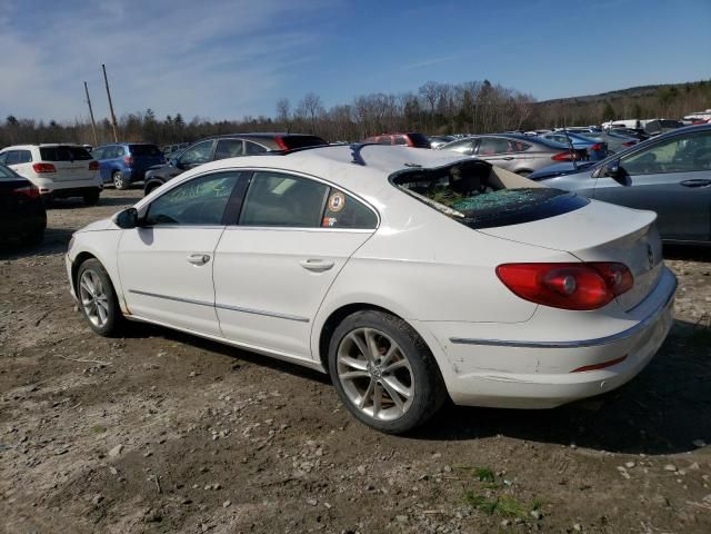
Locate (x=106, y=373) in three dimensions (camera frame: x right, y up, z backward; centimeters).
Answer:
(-184, -78, -423)

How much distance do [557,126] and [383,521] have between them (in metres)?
79.5

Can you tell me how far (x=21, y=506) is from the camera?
107 inches

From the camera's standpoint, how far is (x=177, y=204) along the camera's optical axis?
430 centimetres

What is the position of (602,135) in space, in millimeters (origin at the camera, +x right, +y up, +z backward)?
(11575, 6165, -26891)

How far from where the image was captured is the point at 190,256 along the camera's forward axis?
12.9 ft

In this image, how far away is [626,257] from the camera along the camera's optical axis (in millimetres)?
2793

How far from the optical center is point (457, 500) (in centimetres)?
258

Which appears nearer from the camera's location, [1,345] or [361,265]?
[361,265]

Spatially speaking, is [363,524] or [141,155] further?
[141,155]

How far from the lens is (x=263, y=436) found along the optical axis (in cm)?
324

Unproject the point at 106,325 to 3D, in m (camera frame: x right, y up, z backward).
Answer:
(-2.11, -0.49, -4.85)

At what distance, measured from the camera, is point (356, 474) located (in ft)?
9.29

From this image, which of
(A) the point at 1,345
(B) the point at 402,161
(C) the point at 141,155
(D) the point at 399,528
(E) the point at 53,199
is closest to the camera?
(D) the point at 399,528

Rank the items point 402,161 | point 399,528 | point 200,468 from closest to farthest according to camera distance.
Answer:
point 399,528 → point 200,468 → point 402,161

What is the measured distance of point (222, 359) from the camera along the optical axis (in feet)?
14.2

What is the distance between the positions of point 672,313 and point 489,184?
4.51 ft

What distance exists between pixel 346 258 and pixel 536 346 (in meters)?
1.07

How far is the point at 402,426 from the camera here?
3018 millimetres

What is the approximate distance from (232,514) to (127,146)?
19124 millimetres

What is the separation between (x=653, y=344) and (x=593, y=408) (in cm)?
55

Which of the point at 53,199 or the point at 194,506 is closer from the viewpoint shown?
the point at 194,506
